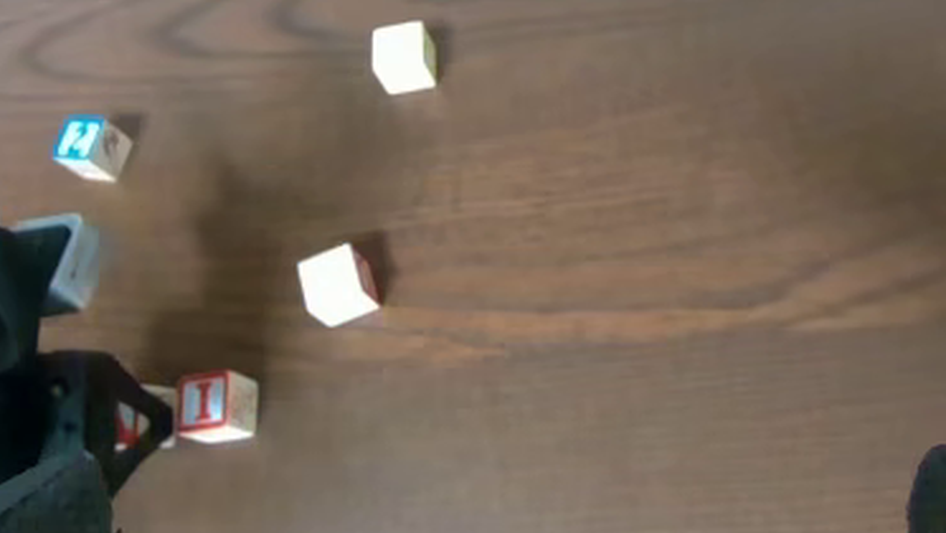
(1) Suppose the robot is aiming for the block at [338, 282] but is positioned above the cube at [90, 148] by mistake. To fix this, should it move right or left?
Solution: right
(2) Which direction, left or right, must x grow across the image so that the block at [338, 282] gets a larger x than the cube at [90, 148]?
Solution: right
